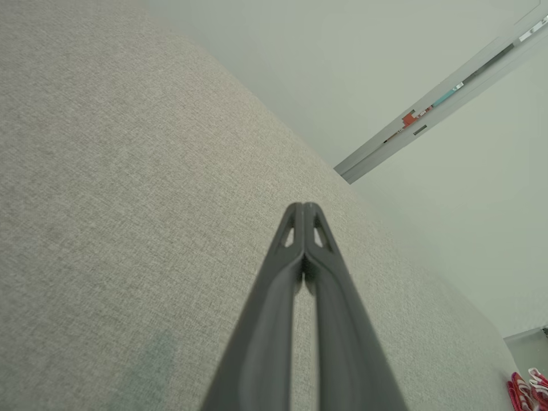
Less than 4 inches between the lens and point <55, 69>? no
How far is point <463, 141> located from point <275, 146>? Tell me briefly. Point <275, 146> lies at a distance from point <463, 141> of about 22.5 inches.
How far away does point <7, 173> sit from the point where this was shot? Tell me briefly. The range from the camera to point <7, 173> is 6.1 inches.
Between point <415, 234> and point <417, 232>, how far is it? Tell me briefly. Between point <417, 232> and point <415, 234>, the distance is 0.4 inches.
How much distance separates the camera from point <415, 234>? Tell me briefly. The z-distance from the camera to point <415, 234> is 33.7 inches.
